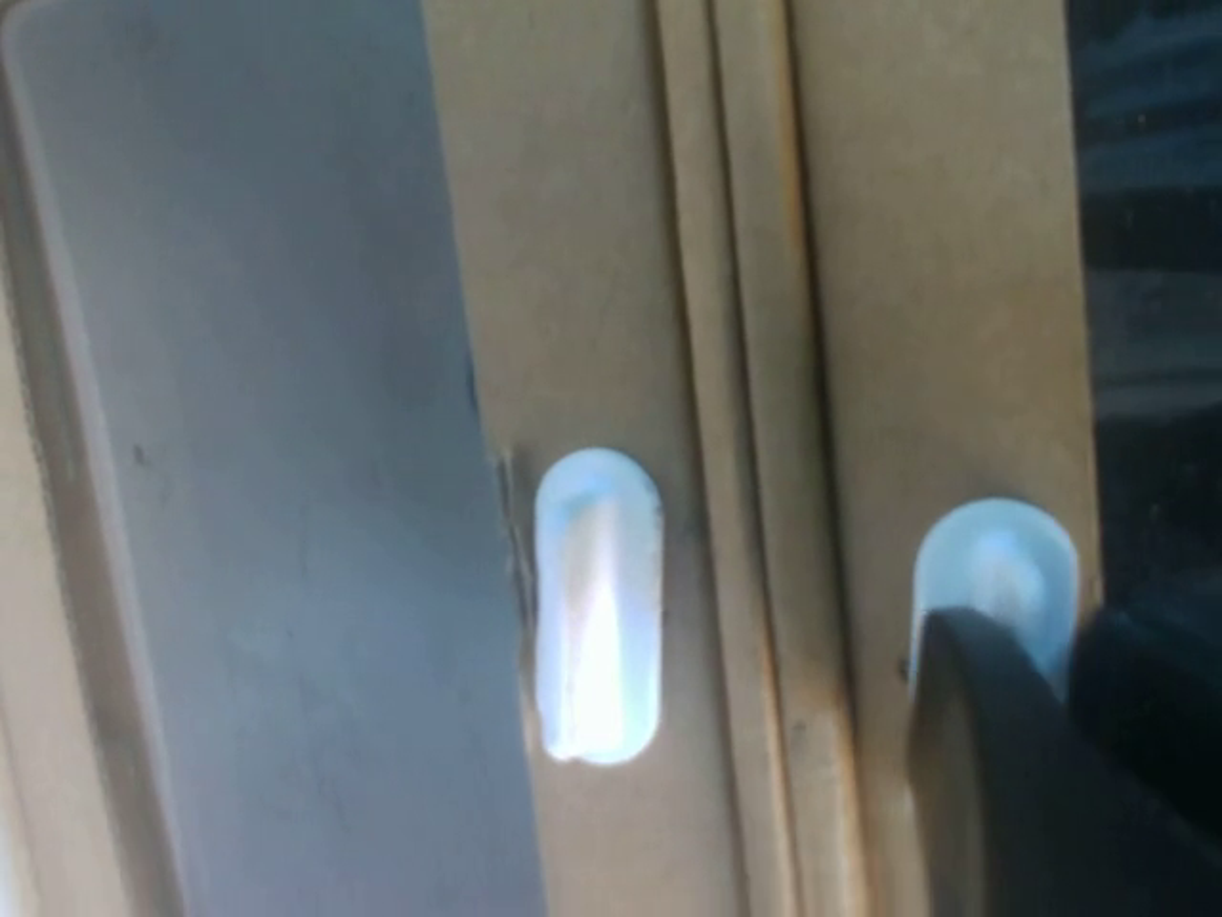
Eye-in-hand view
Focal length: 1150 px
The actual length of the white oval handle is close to 38 millimeters.
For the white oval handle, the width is 14 millimeters.
